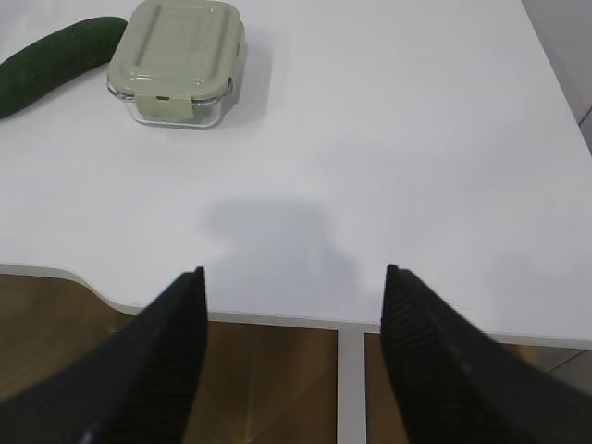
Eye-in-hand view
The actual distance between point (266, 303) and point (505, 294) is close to 181 millimetres.
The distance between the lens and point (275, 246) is 356 millimetres.
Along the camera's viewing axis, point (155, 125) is 420 millimetres out.
